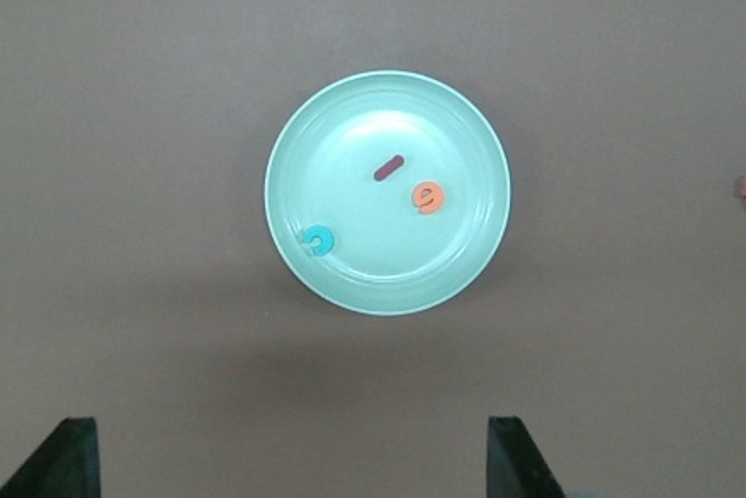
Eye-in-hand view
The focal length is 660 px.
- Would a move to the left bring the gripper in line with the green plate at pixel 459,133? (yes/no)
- no
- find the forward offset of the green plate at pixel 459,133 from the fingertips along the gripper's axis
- I'd say 38.1 cm.
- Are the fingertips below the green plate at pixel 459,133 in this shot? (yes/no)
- Yes.
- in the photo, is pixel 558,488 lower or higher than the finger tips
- Pixel 558,488 is lower in the photo.
